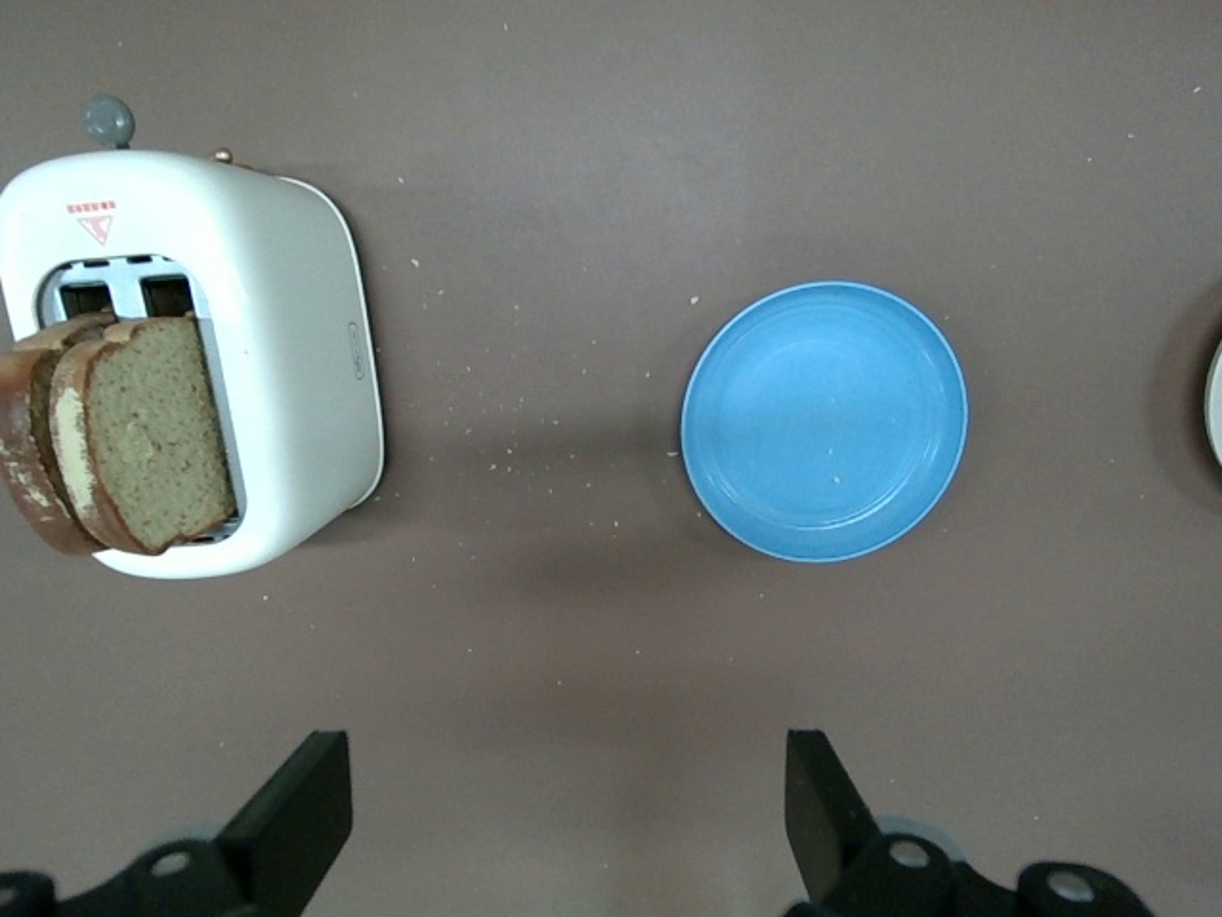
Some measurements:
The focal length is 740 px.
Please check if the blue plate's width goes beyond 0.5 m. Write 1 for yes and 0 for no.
0
